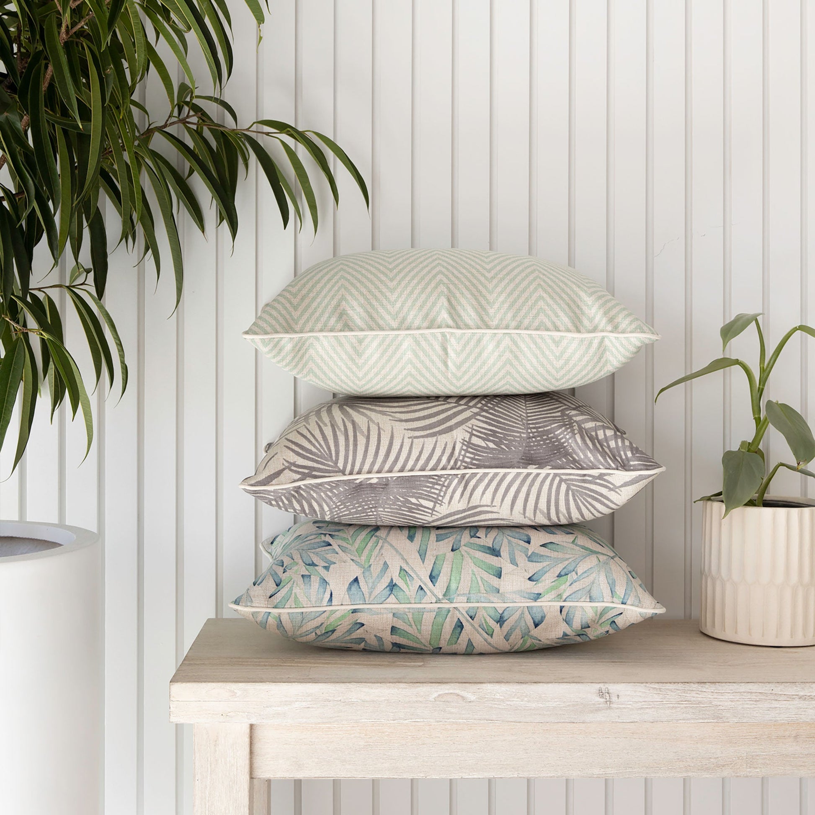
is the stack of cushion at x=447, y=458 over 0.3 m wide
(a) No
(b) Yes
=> b
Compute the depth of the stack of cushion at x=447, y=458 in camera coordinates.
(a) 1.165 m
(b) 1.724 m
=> a
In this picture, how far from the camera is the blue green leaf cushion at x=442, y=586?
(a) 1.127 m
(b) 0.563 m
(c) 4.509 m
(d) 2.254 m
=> a
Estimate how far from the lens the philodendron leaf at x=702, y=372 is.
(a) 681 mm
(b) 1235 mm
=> b
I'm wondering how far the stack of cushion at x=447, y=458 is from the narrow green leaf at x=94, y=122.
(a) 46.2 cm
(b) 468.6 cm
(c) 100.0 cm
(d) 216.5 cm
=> a
